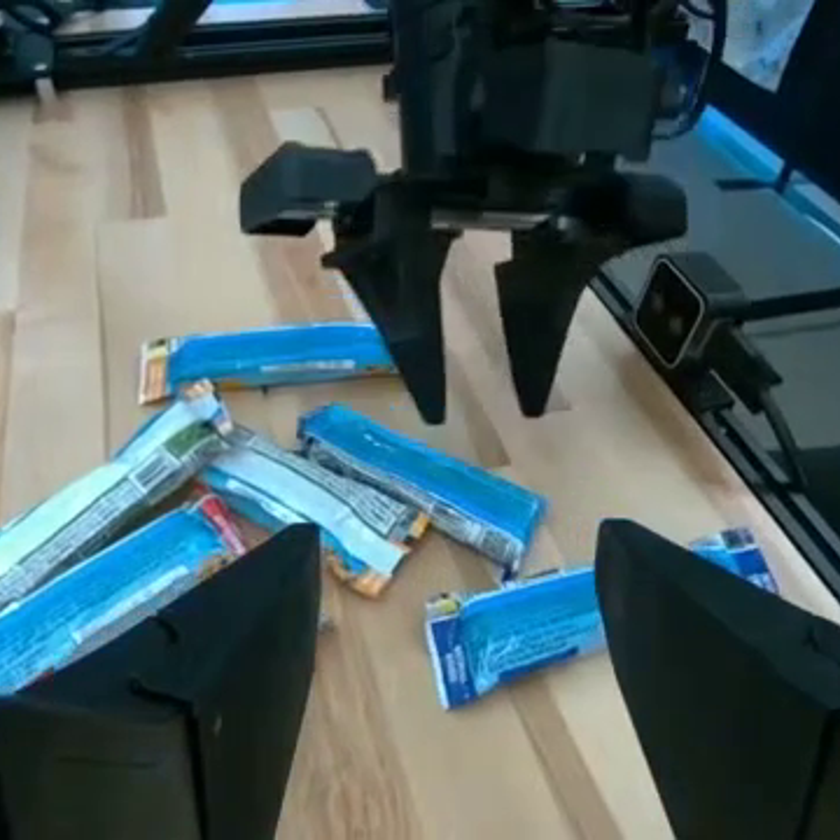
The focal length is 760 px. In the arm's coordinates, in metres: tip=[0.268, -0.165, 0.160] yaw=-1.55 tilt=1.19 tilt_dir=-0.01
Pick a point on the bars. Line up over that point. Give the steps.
Bars: at (346, 505)
Where the gripper would land: below the picture
Gap right in the picture ≈ -0.020 m
Gap up in the picture ≈ 0.139 m
Picture right, in the arm's axes = (cos(yaw), sin(yaw)) = (cos(-1.55), sin(-1.55)) = (0.021, -1.000)
Picture up, in the arm's axes = (-sin(yaw), cos(yaw)) = (1.000, 0.021)
Move = gap right × picture right + gap up × picture up = -0.020 × (0.021, -1.000) + 0.139 × (1.000, 0.021) = (0.139, 0.023) m
New position = tip + move = (0.268, -0.165) + (0.139, 0.023) = (0.407, -0.142) m
Length of the move = √(0.139² + 0.023²) = 0.141 m
Lined up already (within 0.02 m)? 0.141 ≥ 0.02, so no
